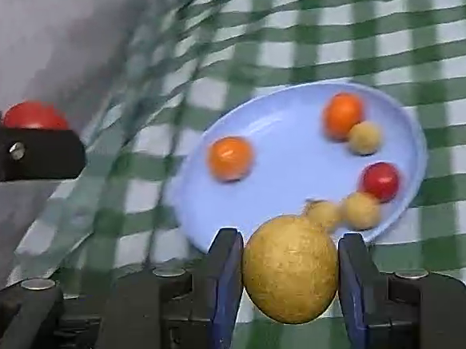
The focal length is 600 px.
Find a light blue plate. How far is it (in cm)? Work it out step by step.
Pixel: (298, 164)
Edge pixels: (178, 171), (425, 157)
Apparent size = √((425 − 178)² + (171 − 157)²) = 247 px
Actual size ≈ 20.0 cm
Distance = focal length × actual size / apparent size = 600 × 20.0 / 247 = 48.6 cm
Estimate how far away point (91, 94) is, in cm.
60.2
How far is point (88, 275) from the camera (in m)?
0.45
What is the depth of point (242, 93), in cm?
57.9
